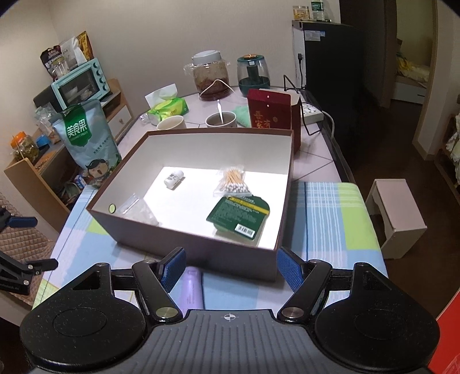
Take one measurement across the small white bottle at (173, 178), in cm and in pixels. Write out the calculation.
Real span ≈ 5.2 cm
Edges: (166, 186), (181, 170)
Span in the image = sqrt((181 - 166)^2 + (186 - 170)^2) = 22 px
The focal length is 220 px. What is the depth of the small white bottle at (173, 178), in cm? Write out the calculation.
Distance = focal length * real span / span in the image = 220 * 5.2 / 22 = 52.0 cm
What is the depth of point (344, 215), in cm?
37.0
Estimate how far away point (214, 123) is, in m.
0.588
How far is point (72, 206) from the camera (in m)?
0.907
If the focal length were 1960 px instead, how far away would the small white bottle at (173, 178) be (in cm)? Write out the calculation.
Distance = focal length * real span / span in the image = 1960 * 5.2 / 22 = 463.3 cm
